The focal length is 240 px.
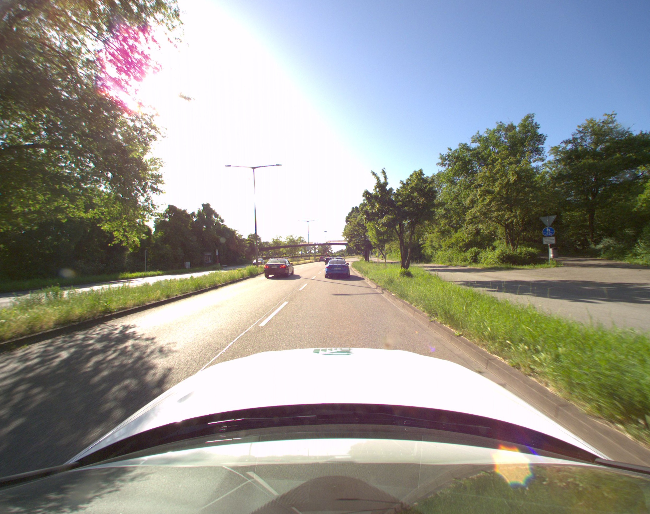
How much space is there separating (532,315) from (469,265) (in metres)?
19.4

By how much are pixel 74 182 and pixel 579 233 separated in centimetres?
3920

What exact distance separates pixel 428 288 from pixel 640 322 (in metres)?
4.79

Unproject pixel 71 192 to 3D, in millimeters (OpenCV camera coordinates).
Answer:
(-5644, -1353, 5321)

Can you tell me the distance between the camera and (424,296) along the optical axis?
6.89m

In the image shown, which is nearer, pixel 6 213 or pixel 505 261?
pixel 6 213

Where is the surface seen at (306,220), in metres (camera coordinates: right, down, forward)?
(-6.67, -9.83, 70.05)

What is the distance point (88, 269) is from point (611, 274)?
144 feet

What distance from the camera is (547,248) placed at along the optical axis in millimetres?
30247

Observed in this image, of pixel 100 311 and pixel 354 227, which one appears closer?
pixel 100 311

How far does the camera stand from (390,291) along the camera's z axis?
9673 mm

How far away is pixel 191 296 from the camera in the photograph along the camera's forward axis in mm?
9932

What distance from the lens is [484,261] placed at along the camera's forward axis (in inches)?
822

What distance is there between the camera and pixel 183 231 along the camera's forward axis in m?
43.5

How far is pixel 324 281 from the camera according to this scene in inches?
612

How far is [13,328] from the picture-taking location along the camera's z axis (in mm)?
4558

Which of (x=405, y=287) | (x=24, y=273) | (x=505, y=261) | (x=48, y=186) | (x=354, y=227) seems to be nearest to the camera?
(x=48, y=186)

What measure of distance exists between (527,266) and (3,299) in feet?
98.3

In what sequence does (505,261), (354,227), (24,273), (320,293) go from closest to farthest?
1. (320,293)
2. (505,261)
3. (24,273)
4. (354,227)

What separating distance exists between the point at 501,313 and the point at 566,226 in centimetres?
3398

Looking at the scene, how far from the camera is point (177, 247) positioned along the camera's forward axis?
4385cm

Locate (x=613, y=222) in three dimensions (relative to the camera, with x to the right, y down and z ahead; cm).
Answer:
(2351, -270, 2012)
